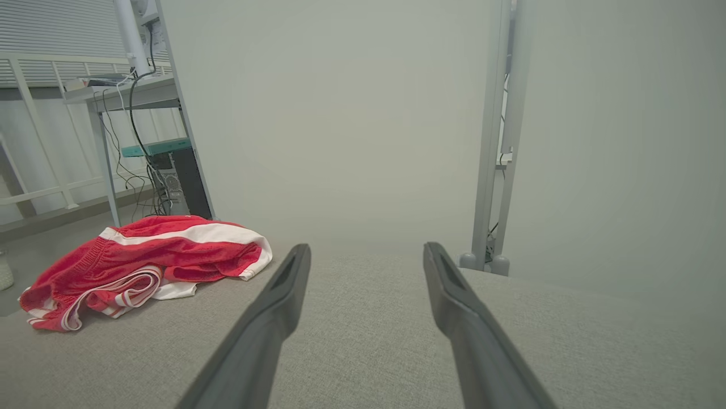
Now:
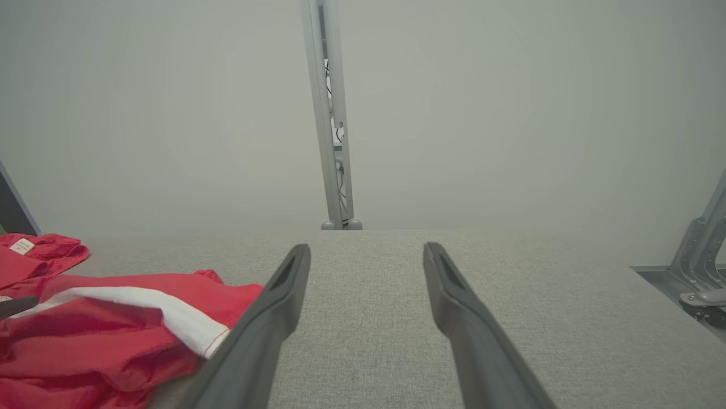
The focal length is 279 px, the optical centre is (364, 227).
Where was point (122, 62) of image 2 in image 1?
[302, 74]
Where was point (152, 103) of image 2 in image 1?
[321, 112]
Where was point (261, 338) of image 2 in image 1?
on the gripper
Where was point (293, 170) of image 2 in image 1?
[443, 187]
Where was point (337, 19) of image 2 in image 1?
[531, 22]
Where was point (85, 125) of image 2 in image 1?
[264, 129]
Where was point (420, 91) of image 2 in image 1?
[630, 107]
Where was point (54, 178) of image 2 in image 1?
[233, 170]
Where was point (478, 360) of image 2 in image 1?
on the gripper
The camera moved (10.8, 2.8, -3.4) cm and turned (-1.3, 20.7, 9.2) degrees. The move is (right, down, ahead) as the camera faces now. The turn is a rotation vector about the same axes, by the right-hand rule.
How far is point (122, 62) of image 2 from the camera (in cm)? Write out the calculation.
Match in image 1: (302, 74)
Lens distortion: too large to triangulate
Depth ≈ 63.4 cm
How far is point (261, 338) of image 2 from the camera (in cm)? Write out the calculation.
Match in image 1: it moves with the camera, so can't triangulate
Depth ≈ 6.9 cm
